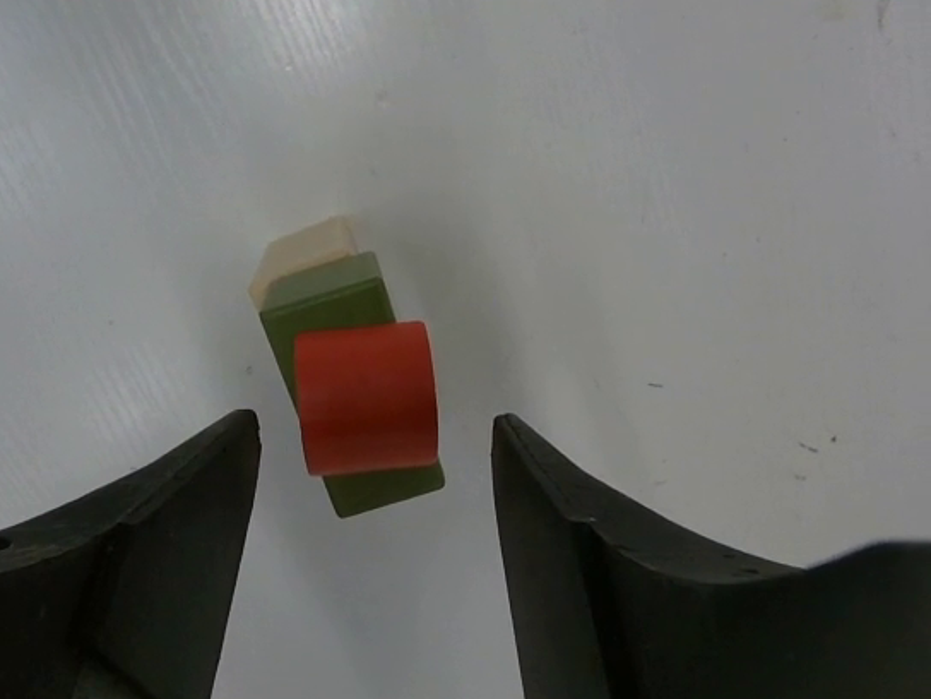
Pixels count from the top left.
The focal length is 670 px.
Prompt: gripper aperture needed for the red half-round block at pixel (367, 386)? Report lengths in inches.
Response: 1.2 inches or so.

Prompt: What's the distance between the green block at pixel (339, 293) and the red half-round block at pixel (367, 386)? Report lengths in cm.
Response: About 2.3 centimeters, straight-line.

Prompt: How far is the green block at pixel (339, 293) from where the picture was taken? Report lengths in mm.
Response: Its depth is about 155 millimeters.

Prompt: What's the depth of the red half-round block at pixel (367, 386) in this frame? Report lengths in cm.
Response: Maybe 14.9 centimeters.

